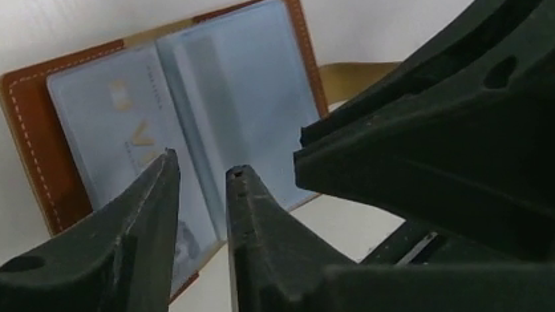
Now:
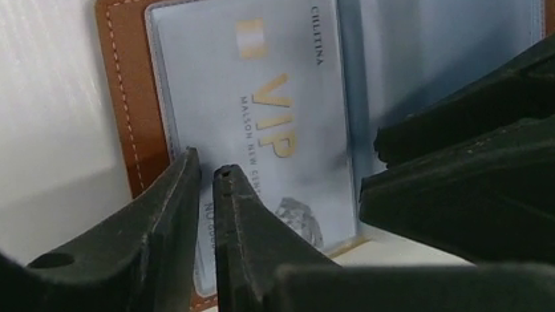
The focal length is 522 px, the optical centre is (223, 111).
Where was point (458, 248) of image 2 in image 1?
moved
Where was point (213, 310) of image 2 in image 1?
out of view
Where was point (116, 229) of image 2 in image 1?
on the gripper
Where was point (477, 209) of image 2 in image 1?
moved
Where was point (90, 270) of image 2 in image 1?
on the gripper
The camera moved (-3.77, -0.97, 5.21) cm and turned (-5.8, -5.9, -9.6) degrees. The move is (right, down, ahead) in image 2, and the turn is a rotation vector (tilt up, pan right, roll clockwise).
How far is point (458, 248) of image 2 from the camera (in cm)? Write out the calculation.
Match in image 1: it moved, so can't triangulate
Estimated depth ~ 13.9 cm
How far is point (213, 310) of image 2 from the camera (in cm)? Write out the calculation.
Match in image 1: out of view, so can't triangulate
Estimated depth ~ 17.6 cm
